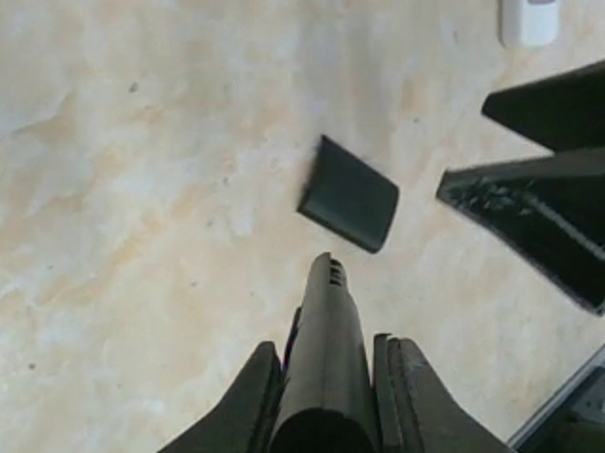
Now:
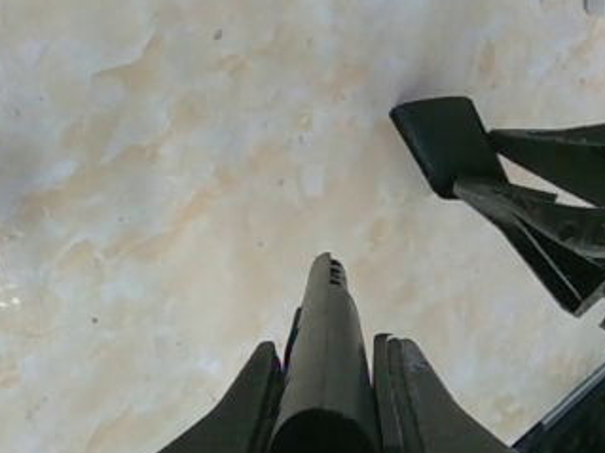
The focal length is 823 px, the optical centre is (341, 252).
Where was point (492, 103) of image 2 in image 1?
[415, 136]
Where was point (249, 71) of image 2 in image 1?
[167, 120]
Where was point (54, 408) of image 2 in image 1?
out of view
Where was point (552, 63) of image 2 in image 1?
[474, 95]
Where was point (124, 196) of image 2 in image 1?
[51, 245]
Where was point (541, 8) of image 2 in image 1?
[456, 44]
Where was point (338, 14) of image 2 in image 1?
[251, 61]
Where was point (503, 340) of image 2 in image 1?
[455, 366]
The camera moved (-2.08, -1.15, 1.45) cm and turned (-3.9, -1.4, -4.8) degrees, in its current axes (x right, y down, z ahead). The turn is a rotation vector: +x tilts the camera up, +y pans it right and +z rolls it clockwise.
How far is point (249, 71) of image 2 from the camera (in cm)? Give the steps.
In image 1: (167, 120)
Lens distortion: small
Without the rotation = (167, 120) rotated by (3.9, 1.4, 4.8) degrees = (200, 49)
Parallax in x = 200 − 249 = -49 px
Pixels from centre = 200 − 341 = -141 px
Depth = (focal length × move right − pixels from centre × move ahead) ÷ parallax = (823 × (-2.08) − (-141) × 1.45) ÷ (-49) = (-1711.84 − (-204.45)) ÷ (-49) = -1507.39 ÷ (-49) = 30.8 cm
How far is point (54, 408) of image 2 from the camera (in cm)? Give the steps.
In image 1: out of view, so can't triangulate
Estimated depth ≈ 27.6 cm
